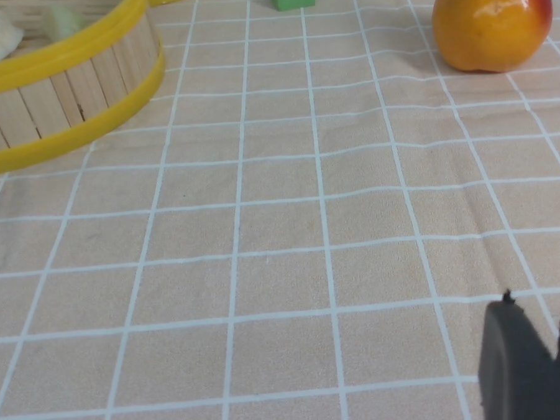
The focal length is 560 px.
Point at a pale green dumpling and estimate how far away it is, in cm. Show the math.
Pixel: (63, 20)
Endpoints: (43, 29), (76, 12)
Size in pixels = sqrt((76 - 43)**2 + (29 - 12)**2) = 37 px
Physical size ~ 2.7 cm
Distance from the camera = focal length * physical size / size in pixels = 560 * 2.7 / 37 = 40.9 cm
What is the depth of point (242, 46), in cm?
45.6
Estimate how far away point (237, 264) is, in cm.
29.1
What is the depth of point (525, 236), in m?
0.292
